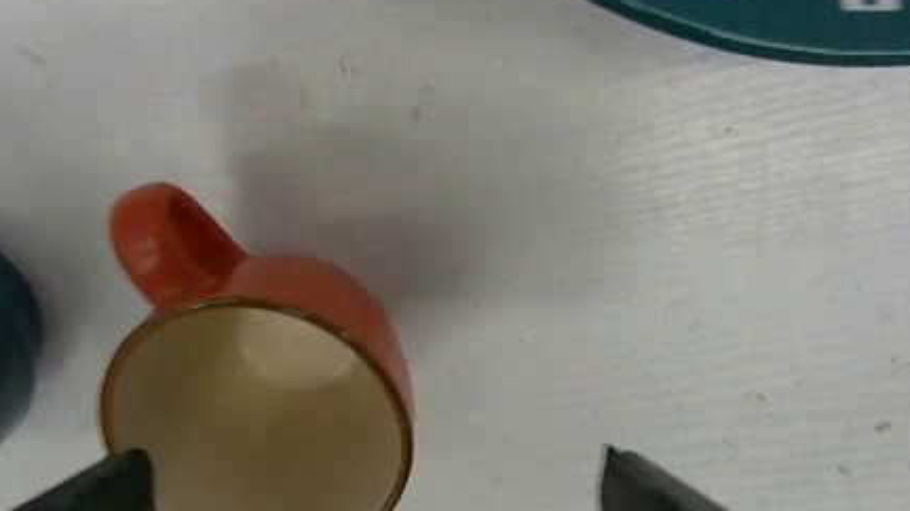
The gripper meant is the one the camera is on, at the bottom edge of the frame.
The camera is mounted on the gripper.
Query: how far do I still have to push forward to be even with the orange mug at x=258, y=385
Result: 0.059 m
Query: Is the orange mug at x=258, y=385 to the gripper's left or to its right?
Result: left
